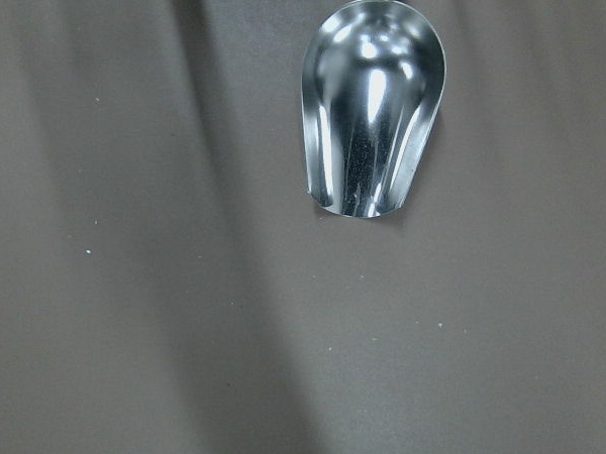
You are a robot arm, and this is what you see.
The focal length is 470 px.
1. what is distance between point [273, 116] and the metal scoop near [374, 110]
Close to 0.078m.
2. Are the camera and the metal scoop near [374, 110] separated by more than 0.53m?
no
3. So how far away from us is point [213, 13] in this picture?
I'd estimate 0.355m.
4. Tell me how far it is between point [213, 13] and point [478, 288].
The distance is about 0.289m.
